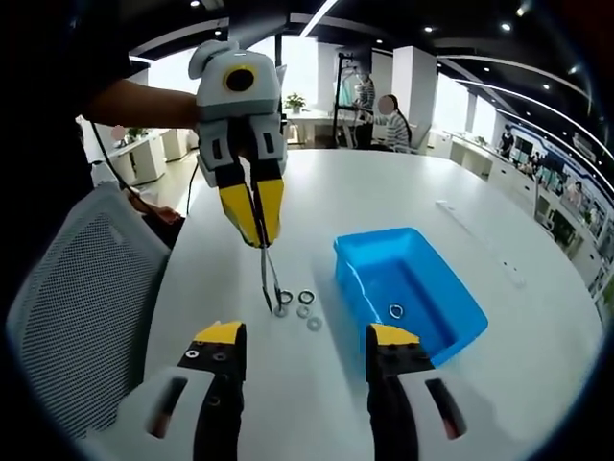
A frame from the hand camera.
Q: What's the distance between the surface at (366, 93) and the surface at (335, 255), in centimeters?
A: Around 236.8cm
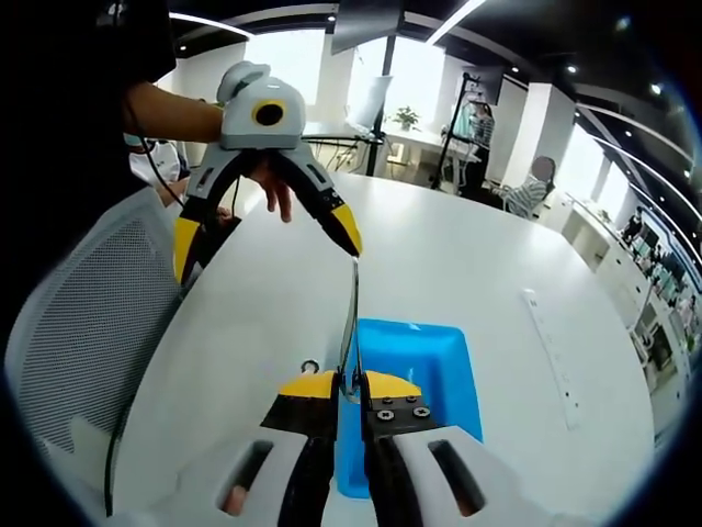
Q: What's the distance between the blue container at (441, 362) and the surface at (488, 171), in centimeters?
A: Around 449.0cm
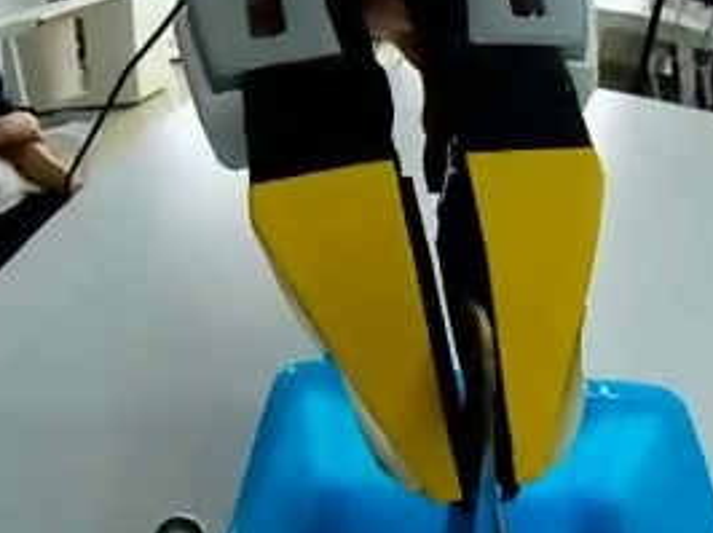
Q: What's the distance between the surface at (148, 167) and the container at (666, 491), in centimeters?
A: Around 41.9cm
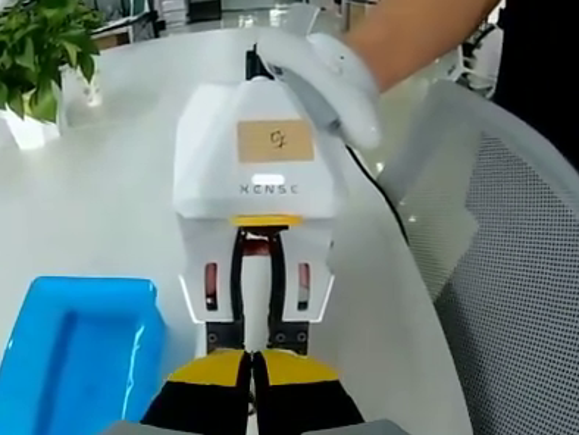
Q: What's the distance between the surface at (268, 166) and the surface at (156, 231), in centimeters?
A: Around 26.4cm
